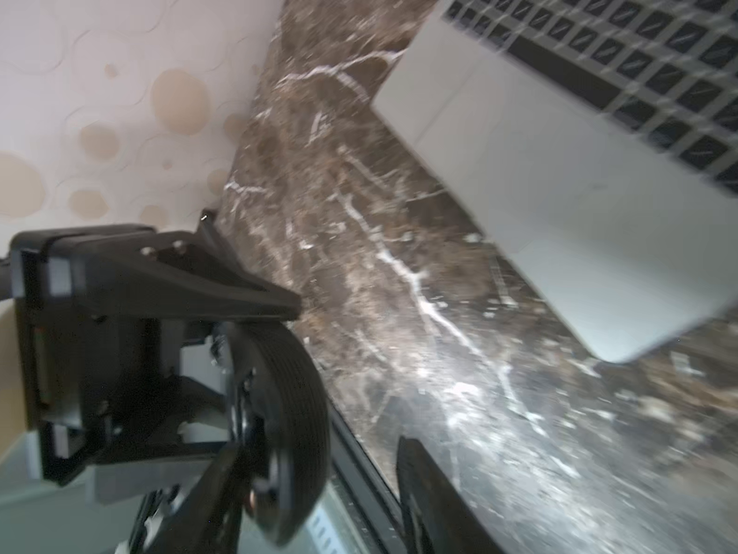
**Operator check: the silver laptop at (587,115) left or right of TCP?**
right

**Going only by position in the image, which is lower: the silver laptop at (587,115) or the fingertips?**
the fingertips

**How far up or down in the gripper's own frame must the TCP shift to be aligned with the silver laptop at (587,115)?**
3.4 in up

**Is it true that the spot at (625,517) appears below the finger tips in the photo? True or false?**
true

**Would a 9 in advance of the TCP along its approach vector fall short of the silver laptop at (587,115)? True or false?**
false

